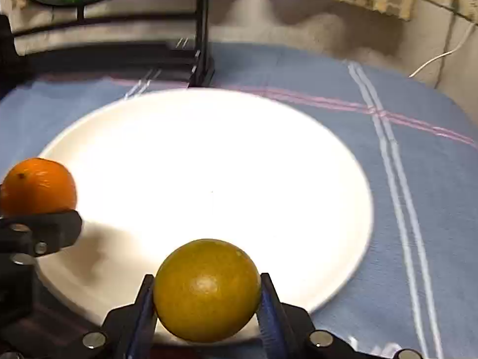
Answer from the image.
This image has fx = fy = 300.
2.5 in wide hole, the small yellow fruit at pixel x=206, y=287 pass or not
(A) Yes
(B) No
Answer:
A
The white oval plate at pixel x=167, y=170 from the small yellow fruit at pixel x=206, y=287, distance?
(A) 6.7 in
(B) 10.7 in
Answer:
A
How far is the small yellow fruit at pixel x=206, y=287 from where the picture was taken?
(A) 6.5 in
(B) 3.8 in
Answer:
B
How far off is the white oval plate from whoever took this picture?
(A) 4.8 in
(B) 20.8 in
(C) 43.6 in
(D) 10.0 in
Answer:
D
